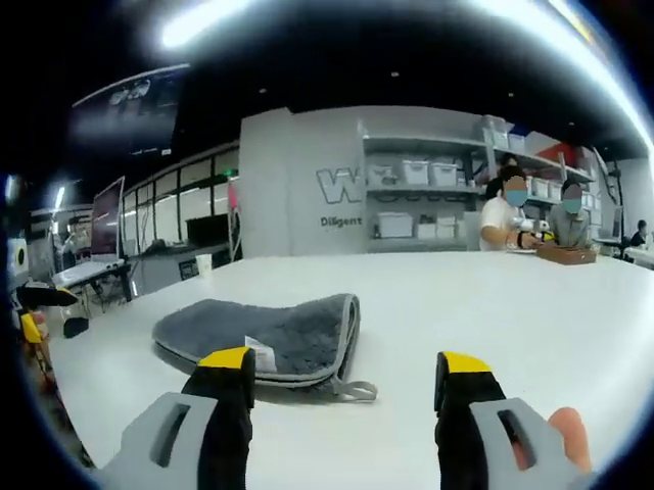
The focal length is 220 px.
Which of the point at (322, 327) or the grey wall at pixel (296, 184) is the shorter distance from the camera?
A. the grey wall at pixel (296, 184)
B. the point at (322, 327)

B.

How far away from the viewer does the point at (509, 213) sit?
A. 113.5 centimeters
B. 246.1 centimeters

A.

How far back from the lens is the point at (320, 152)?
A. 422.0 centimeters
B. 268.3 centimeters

B.

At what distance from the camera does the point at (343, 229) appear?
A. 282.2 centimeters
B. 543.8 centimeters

A.

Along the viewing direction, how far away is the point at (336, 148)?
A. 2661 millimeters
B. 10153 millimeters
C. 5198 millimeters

A.

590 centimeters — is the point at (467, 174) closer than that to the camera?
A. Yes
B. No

A.

